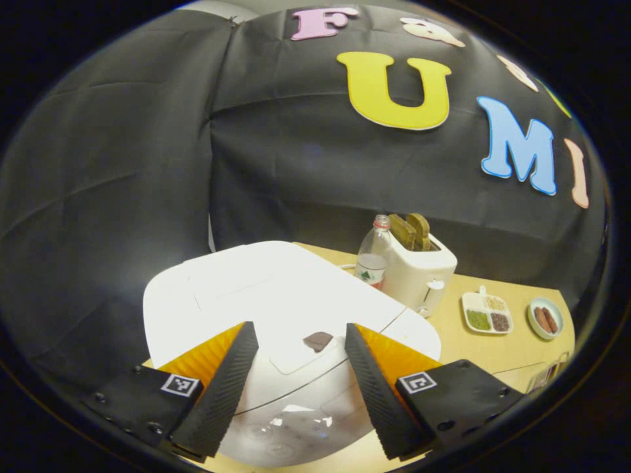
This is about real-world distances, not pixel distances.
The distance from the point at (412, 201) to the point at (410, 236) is 211mm.
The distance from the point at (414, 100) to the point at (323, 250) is 670mm.
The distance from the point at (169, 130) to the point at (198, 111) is 165mm.
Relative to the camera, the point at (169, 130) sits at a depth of 503mm.
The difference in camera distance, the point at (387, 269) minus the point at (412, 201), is -131mm.
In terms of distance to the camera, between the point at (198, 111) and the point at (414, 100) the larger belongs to the point at (198, 111).
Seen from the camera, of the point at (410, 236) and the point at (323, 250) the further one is the point at (323, 250).
